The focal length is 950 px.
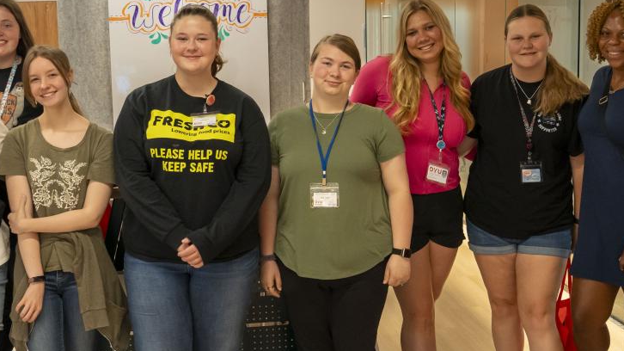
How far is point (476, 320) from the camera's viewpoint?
5415 millimetres

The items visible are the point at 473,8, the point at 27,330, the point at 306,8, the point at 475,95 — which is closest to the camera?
the point at 27,330

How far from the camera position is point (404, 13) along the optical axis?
11.8 ft

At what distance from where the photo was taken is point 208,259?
3.06m

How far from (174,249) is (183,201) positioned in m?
0.16

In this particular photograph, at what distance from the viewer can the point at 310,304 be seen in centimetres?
331

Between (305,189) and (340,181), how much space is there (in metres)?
0.12

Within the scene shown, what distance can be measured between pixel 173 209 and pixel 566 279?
85.4 inches

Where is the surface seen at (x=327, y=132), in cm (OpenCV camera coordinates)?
(6, -15, 324)

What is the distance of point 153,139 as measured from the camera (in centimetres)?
307

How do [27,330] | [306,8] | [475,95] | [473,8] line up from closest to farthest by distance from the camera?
[27,330] < [475,95] < [306,8] < [473,8]

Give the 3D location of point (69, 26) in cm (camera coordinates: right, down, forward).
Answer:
(-111, -68, 442)

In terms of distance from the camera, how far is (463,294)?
601 centimetres

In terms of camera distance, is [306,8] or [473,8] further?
[473,8]

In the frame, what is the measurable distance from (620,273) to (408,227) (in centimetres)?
81

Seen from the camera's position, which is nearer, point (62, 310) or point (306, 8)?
point (62, 310)

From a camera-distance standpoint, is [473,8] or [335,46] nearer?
[335,46]

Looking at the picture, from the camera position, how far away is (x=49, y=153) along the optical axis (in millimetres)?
3093

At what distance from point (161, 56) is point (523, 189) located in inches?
73.7

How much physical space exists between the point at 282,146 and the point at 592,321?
4.58 feet

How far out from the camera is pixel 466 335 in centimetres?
514

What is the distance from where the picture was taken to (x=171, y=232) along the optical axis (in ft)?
9.87

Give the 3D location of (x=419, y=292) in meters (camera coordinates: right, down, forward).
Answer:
(0.42, 0.45, 3.63)
